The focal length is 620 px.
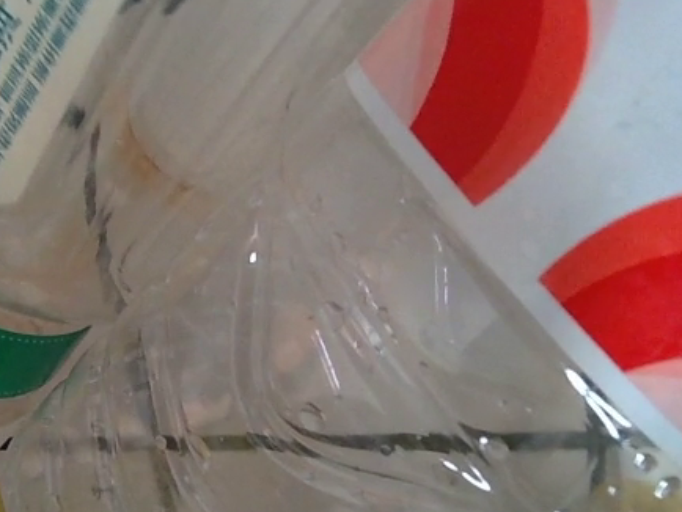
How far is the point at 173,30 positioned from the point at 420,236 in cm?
6.1

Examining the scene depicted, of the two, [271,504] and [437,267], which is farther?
[271,504]

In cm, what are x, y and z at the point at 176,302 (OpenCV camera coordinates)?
(-3.7, 1.0, 13.7)

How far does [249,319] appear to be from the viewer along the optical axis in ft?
0.436

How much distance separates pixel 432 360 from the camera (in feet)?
0.399

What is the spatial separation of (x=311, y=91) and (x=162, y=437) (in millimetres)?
88

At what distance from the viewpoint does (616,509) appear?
8.9 cm

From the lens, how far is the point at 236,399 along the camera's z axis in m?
0.138

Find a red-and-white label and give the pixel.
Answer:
[535,182]

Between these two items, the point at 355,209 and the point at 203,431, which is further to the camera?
the point at 203,431

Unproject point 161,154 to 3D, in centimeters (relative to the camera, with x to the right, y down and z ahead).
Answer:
(-3.7, -2.1, 12.6)

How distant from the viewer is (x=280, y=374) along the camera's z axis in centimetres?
13.3

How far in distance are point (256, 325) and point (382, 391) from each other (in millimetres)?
30

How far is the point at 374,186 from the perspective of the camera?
12.0 centimetres

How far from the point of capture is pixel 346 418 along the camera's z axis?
131 millimetres

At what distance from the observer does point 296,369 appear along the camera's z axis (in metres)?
0.132

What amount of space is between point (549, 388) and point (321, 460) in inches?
2.08
